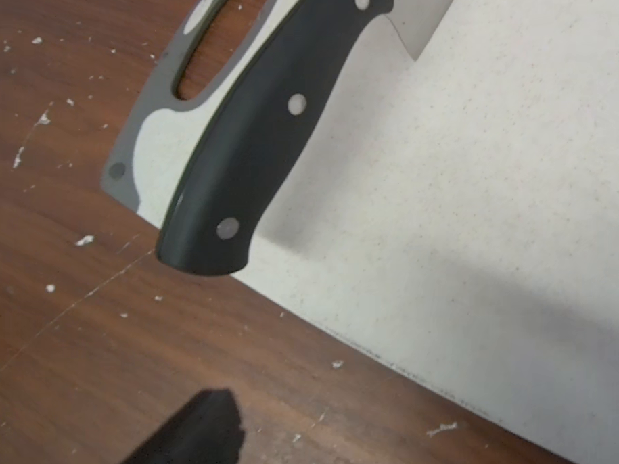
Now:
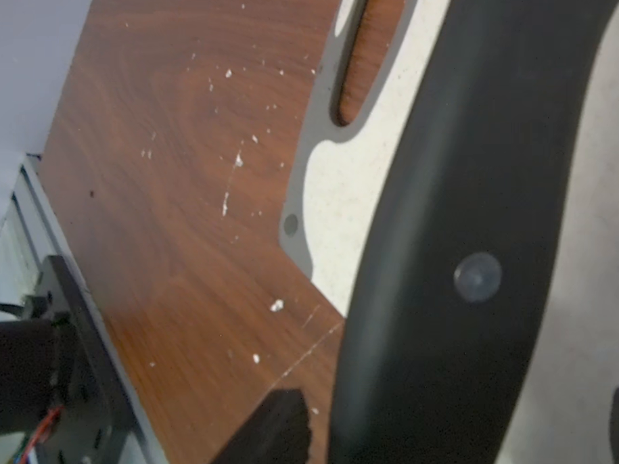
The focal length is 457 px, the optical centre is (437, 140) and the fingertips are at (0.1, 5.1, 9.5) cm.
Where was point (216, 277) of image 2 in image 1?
out of view
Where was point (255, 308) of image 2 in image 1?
[54, 246]
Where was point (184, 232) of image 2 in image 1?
out of view
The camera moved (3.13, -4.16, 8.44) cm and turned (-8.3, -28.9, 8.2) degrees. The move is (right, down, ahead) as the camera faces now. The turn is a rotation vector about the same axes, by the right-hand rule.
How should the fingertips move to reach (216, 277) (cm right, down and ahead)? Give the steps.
Same point in image 1: out of view, so can't triangulate
Depth by eye ≈ 22.3 cm
Right of the camera ≈ -10.9 cm
Down from the camera ≈ 6.3 cm
From the fingertips = (right, down, depth) - fingertips = (-10.9, 6.3, 22.3) - (0.1, 5.1, 9.5) = (-11.0, 1.2, 12.8) cm
If I closed now, would that point be between the fingertips? no
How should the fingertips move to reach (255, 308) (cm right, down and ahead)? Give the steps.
Same point in image 1: (54, 246)
Lens distortion: small
Without the rotation = (54, 246) rotated by (8.3, 28.9, -8.2) degrees = (361, 189)
Shift in y = 189 - 308 = -119 px
Pixels from centre = 189 - 140 = 49 px
Depth = (focal length · move down - pixels from centre · move ahead) / shift = (457 · (-4.16) - 49 · 8.44) / (-119) = (-1901.12 - 413.56) / (-119) = -2314.68 / (-119) = 19.5 cm
Right of the camera ≈ -7.8 cm
Down from the camera ≈ 6.7 cm
From the fingertips = (right, down, depth) - fingertips = (-7.8, 6.7, 19.5) - (0.1, 5.1, 9.5) = (-7.9, 1.6, 10.0) cm
If I closed now, would that point be between the fingertips? no
